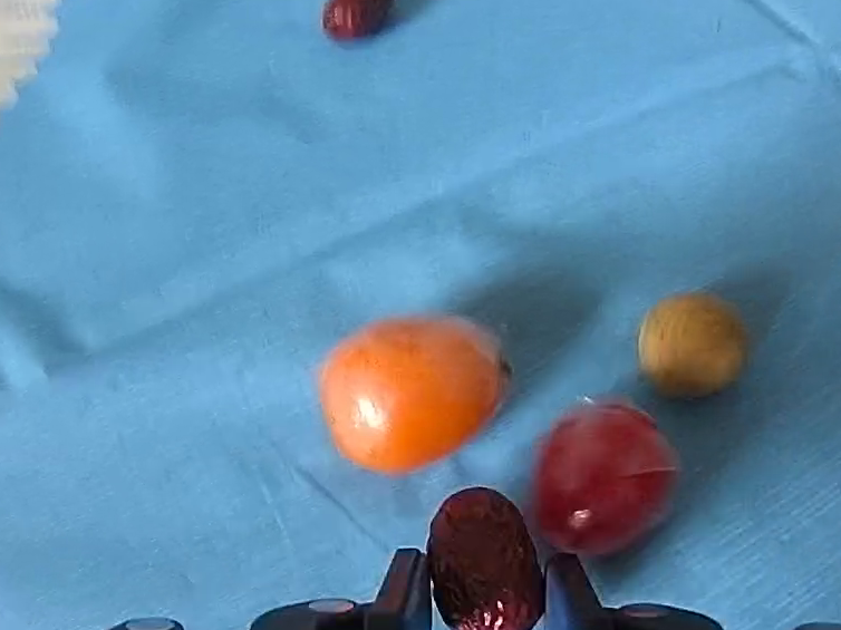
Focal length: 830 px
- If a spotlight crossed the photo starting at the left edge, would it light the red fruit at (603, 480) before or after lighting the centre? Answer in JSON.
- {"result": "after"}
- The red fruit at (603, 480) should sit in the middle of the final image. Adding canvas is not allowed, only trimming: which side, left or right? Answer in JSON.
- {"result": "left"}
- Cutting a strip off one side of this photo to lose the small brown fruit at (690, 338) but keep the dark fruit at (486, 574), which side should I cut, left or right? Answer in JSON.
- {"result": "right"}
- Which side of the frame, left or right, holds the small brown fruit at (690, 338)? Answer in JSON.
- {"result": "right"}
